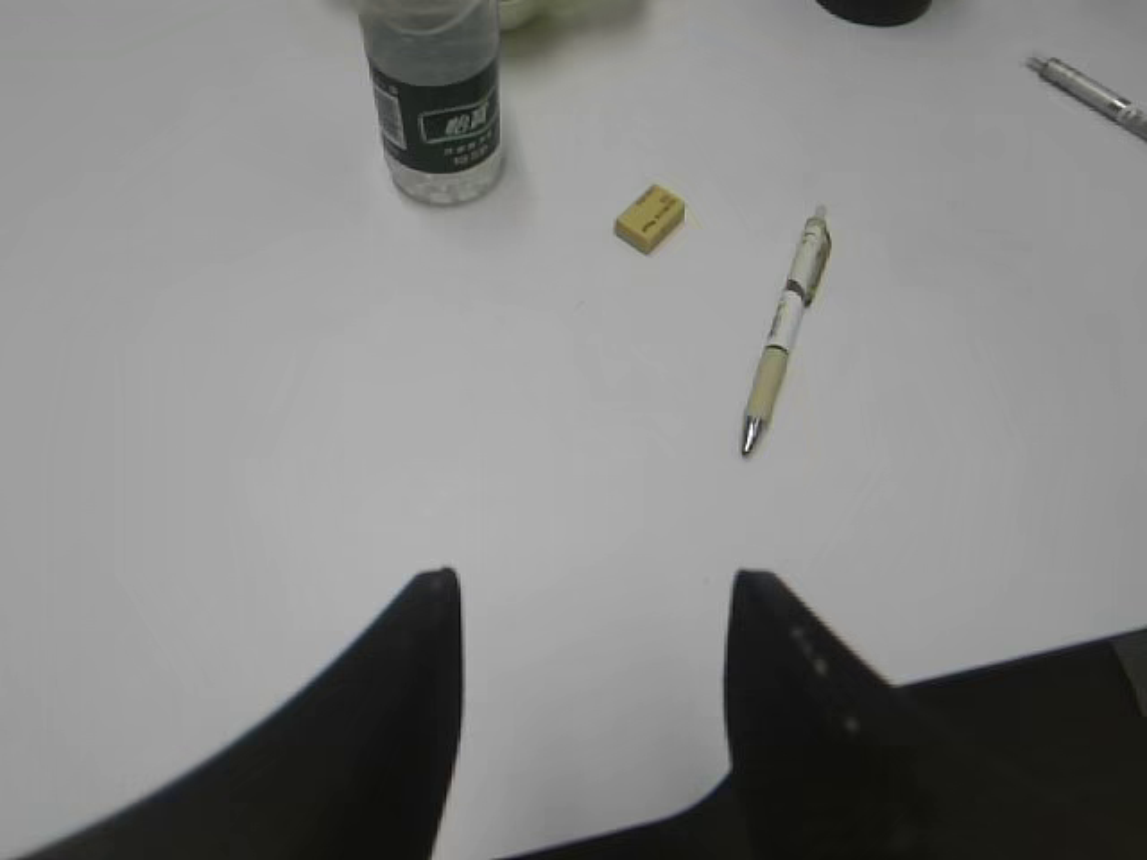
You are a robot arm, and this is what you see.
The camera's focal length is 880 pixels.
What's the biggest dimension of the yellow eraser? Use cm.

around 3.5cm

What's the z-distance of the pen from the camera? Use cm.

around 40.3cm

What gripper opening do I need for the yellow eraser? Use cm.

around 2.3cm

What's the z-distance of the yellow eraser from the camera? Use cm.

around 43.2cm

